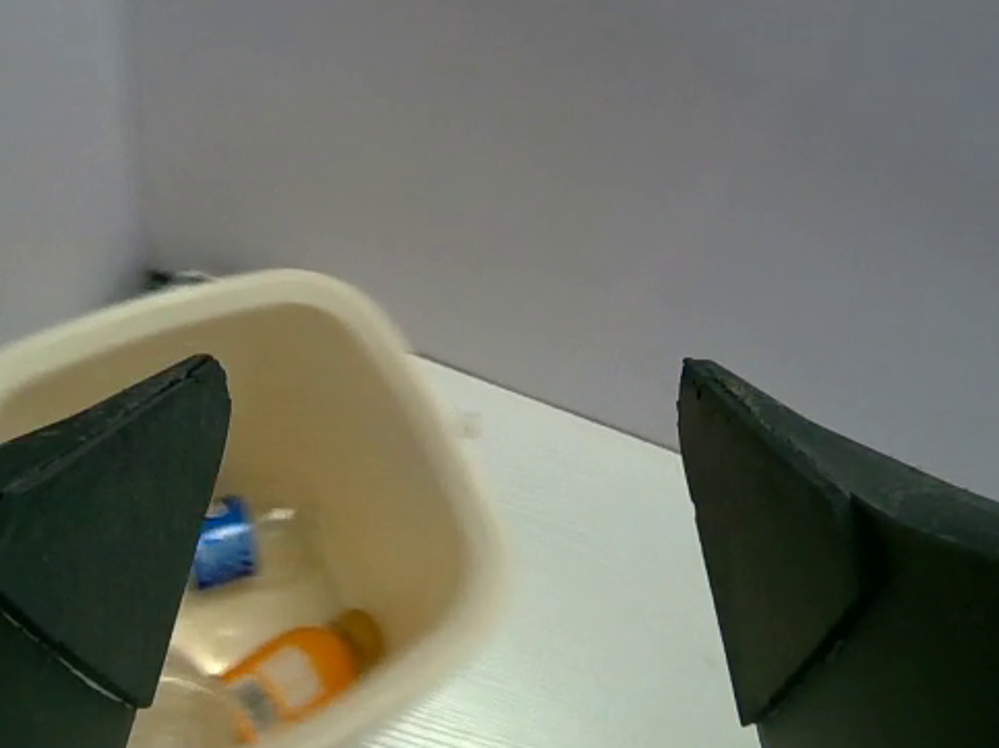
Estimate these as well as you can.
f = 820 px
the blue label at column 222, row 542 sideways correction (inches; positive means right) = -6.3
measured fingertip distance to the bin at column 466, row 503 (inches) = 8.7
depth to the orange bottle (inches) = 18.7
